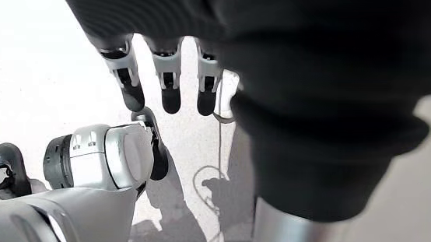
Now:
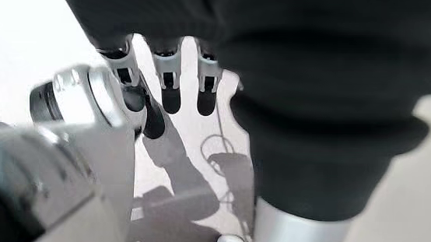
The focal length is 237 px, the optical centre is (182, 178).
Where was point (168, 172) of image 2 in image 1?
[163, 213]
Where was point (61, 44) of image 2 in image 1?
[82, 83]
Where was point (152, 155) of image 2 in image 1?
[149, 193]
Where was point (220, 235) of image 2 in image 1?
out of view
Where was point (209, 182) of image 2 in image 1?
[203, 229]
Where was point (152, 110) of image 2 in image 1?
[157, 153]
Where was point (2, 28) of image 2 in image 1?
[29, 61]
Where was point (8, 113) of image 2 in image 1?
[17, 137]
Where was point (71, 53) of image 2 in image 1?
[89, 92]
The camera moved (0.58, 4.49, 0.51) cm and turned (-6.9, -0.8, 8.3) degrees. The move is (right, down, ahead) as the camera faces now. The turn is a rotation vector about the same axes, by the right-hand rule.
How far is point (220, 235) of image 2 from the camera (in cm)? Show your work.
Same point in image 1: out of view, so can't triangulate
Depth ≈ 77.8 cm
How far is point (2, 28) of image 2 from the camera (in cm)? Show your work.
Same point in image 1: (29, 61)
Lens distortion: too large to triangulate
Depth ≈ 55.6 cm
